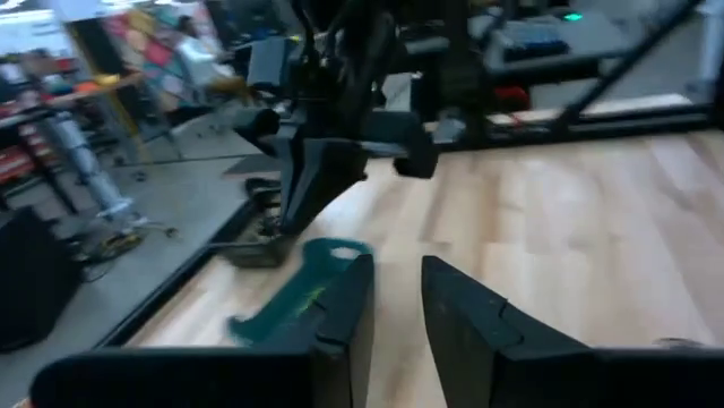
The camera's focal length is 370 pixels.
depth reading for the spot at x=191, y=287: 0.51 m
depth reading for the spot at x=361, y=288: 0.08 m
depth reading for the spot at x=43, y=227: 2.16 m
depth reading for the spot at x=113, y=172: 4.39 m
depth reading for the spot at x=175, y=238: 2.58 m
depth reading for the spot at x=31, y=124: 2.71 m
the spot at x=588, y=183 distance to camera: 0.50 m
